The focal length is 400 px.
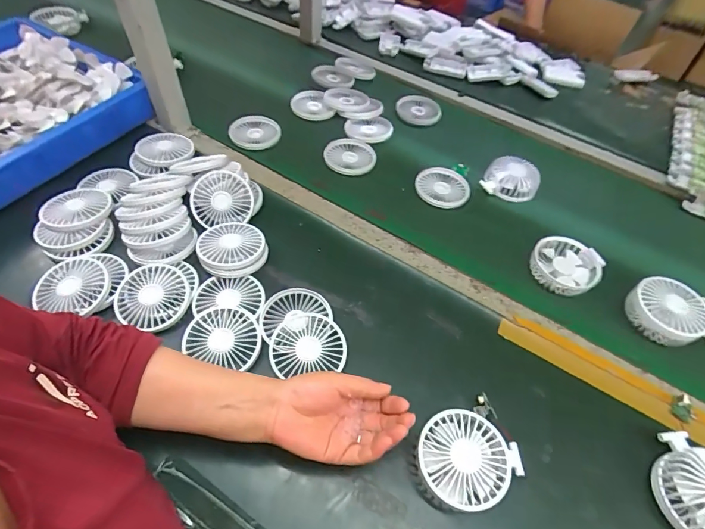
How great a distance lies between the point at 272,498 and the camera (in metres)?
0.395

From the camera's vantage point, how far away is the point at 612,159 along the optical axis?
77.4cm

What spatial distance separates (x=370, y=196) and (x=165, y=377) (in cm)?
42.6

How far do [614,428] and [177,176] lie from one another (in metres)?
0.657

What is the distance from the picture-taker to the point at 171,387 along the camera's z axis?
0.372 m

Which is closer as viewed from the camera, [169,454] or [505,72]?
[169,454]

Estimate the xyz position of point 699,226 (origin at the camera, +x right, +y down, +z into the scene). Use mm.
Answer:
(594, -66, 682)

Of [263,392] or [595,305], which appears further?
[595,305]

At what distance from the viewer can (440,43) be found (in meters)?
0.975

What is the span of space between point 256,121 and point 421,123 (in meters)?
0.323

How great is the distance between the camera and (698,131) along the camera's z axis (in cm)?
83.5

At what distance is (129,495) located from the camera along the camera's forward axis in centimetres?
28.2

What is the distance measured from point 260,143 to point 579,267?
559mm

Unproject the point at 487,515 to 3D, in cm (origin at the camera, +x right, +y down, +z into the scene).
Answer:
(13.4, 24.8, 39.5)

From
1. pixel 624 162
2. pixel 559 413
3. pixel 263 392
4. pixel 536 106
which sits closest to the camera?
pixel 263 392

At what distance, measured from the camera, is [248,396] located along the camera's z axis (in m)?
0.374

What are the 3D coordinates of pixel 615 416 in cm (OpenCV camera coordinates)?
(30.1, 17.4, 45.5)

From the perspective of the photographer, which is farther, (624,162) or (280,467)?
(624,162)

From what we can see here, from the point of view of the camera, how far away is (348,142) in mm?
727

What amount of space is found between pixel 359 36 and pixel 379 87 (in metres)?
0.273

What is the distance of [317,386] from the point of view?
1.254 feet

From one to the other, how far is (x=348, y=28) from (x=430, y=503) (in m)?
1.089

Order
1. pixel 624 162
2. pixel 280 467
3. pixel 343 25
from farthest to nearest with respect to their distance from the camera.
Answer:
pixel 343 25, pixel 624 162, pixel 280 467
